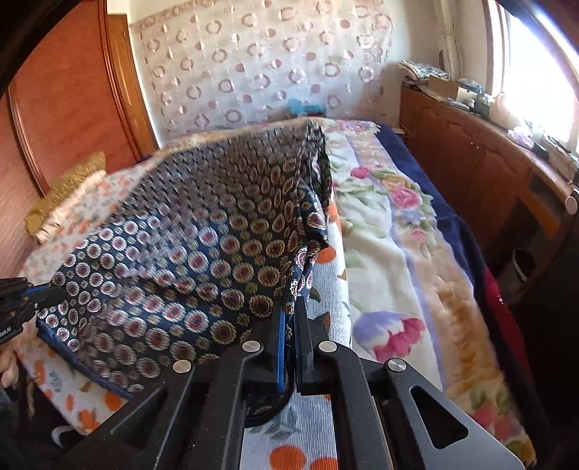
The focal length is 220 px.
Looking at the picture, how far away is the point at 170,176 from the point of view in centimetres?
30.3

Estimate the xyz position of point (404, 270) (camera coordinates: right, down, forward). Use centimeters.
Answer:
(27.6, 5.8, 48.4)

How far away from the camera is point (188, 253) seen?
209mm

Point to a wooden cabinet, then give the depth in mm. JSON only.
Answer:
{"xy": [470, 163], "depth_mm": 874}

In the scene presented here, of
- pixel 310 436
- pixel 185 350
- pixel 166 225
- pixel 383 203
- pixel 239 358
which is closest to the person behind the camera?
pixel 239 358

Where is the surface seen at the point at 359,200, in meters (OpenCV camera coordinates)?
(0.226, -0.148, 0.680)

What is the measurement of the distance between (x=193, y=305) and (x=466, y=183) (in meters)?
1.395

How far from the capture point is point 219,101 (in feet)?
5.559

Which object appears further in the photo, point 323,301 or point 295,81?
point 295,81

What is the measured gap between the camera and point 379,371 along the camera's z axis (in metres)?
0.068

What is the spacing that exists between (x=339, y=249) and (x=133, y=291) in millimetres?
202

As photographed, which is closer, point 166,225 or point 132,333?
point 132,333

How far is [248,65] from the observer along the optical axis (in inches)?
57.17

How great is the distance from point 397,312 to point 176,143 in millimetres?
1521

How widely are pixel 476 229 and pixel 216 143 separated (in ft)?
4.169

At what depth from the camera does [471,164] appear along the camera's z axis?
0.871 meters

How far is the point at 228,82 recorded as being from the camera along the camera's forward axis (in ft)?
5.134

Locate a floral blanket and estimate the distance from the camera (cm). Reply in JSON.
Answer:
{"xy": [397, 253], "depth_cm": 51.9}

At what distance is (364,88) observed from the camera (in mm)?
1503
